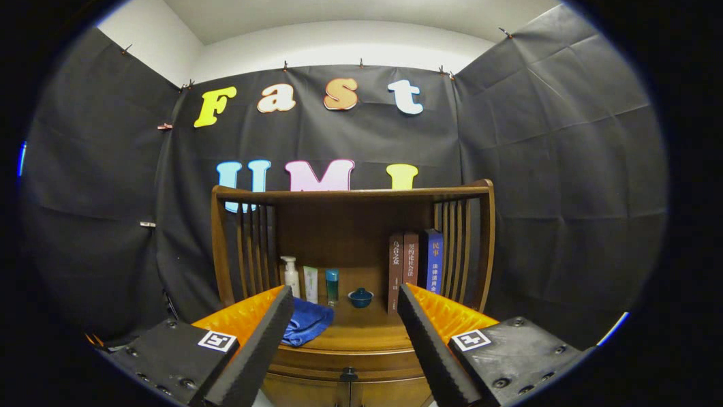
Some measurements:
depth of the white pump bottle at (291, 276) = 0.619 m
depth separation the drawer at (349, 359) to the countertop at (356, 332) = 0.112 m
depth at the small blue bowl at (360, 297) = 0.599 m
camera range to the spot at (241, 86) = 1.122 m
the spot at (437, 234) camera range = 0.537 m
the crumpled blue cloth at (307, 324) observed depth = 0.419 m
